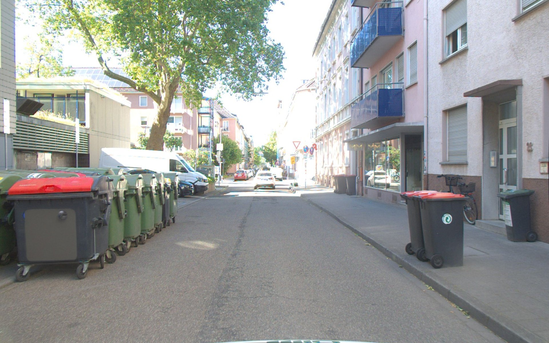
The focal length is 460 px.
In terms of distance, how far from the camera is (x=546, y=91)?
8449 mm

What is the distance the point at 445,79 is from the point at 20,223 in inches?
436

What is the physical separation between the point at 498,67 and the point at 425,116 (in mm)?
4417

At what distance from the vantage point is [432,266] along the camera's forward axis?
7023 millimetres

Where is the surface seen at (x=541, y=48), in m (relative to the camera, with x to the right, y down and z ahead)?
(4.86, -2.12, 8.56)

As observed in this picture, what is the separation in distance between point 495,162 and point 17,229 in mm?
9548

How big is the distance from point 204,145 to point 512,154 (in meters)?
60.9

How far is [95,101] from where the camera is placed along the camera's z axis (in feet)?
111

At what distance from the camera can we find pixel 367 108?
18.6 meters

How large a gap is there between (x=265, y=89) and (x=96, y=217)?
110 ft

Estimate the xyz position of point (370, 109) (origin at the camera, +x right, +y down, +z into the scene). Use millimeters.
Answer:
(3604, -2212, 18184)

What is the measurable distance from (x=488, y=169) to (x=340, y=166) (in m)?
20.2

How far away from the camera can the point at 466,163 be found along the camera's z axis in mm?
11611

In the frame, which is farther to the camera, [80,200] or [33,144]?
[33,144]

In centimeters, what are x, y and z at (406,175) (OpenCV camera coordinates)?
(480, 26, 1733)

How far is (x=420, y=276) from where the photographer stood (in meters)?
6.86

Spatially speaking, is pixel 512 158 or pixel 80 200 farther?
pixel 512 158

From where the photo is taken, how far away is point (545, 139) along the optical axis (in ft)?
27.8

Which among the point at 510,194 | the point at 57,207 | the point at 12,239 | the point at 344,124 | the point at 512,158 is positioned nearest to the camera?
the point at 57,207

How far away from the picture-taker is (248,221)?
46.5ft

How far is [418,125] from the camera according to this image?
47.4ft

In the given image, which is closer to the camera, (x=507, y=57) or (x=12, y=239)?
(x=12, y=239)

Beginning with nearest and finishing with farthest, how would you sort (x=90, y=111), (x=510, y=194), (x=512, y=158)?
(x=510, y=194) → (x=512, y=158) → (x=90, y=111)
